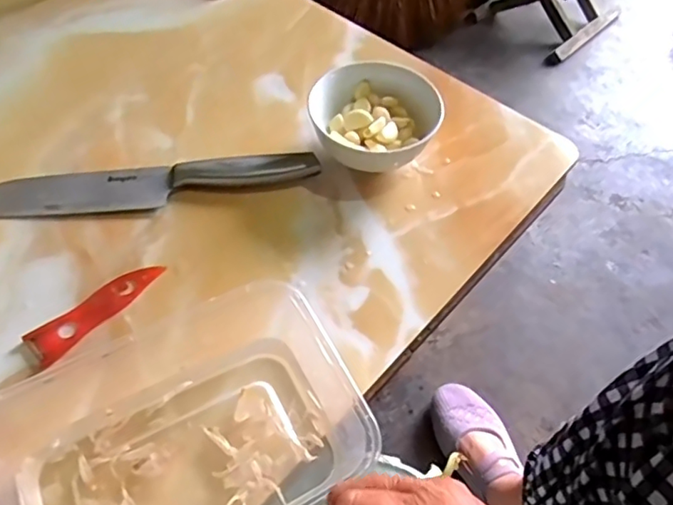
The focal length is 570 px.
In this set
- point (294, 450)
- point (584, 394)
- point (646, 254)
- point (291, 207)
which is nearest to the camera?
point (294, 450)

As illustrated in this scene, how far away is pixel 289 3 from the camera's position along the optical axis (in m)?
0.65

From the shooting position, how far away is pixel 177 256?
44.8cm

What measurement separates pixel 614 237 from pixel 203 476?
81.7 centimetres

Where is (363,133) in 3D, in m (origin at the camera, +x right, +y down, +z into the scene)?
(0.023, -0.101, 0.481)

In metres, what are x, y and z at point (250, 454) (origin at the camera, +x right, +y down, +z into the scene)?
(-0.053, 0.123, 0.349)

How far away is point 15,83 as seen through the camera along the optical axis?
546mm

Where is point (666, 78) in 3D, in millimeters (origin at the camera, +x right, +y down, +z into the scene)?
(702, -369, 1211)

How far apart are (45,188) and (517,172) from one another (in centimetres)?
40.9

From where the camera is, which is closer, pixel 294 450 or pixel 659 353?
pixel 294 450

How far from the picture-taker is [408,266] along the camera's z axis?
0.45 m

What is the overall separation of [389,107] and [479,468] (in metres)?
0.43

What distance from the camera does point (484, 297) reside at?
87.0 cm

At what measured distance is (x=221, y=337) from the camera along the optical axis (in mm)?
411

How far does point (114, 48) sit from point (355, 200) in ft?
1.00

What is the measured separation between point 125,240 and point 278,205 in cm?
12.5

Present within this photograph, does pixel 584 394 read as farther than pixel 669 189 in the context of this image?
No

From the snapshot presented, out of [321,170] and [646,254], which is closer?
[321,170]

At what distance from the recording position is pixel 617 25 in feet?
4.30

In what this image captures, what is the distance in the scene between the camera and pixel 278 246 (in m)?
0.46

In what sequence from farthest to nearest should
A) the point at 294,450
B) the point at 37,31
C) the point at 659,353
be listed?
the point at 37,31 > the point at 659,353 > the point at 294,450

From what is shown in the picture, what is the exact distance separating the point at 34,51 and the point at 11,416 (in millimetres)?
380

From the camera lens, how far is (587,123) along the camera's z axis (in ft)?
3.63
